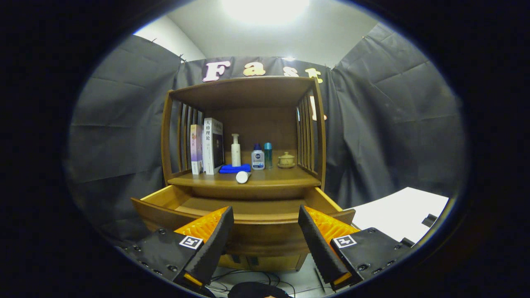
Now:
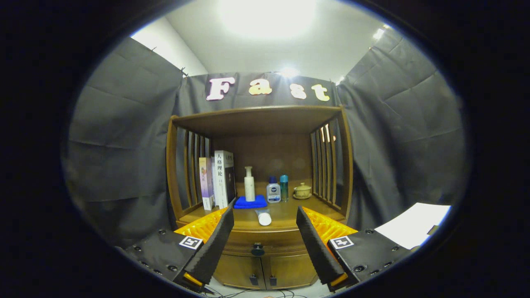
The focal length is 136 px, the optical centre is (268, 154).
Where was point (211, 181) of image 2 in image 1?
[200, 147]
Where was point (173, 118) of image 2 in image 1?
[169, 91]
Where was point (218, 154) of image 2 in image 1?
[208, 121]
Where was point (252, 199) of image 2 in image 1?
[237, 165]
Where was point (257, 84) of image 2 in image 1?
[251, 67]
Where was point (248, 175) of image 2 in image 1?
[235, 142]
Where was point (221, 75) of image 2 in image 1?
[218, 59]
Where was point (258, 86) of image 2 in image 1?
[252, 69]
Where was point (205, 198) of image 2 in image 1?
[193, 162]
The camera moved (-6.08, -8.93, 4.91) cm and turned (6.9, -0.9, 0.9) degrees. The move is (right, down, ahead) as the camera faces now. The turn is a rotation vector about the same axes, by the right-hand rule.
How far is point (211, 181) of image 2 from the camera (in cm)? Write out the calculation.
Same point in image 1: (200, 147)
Lens distortion: too large to triangulate
Depth by eye ≈ 49.4 cm
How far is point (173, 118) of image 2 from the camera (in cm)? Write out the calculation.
Same point in image 1: (169, 91)
Lens distortion: too large to triangulate
Depth by eye ≈ 36.0 cm
